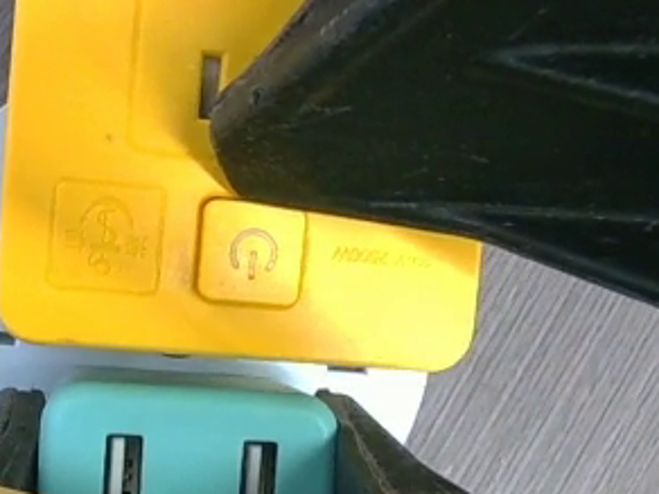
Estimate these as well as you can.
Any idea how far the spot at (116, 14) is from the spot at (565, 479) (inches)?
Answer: 6.7
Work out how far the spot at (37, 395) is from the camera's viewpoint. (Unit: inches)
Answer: 5.4
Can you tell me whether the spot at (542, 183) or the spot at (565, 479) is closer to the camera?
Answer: spot at (542, 183)
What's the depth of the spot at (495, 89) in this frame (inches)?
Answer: 3.0
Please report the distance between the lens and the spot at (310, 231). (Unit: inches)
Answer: 4.3
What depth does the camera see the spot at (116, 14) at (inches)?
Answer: 4.0
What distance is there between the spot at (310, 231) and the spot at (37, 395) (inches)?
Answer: 2.3
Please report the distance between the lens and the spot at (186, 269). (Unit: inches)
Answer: 4.2
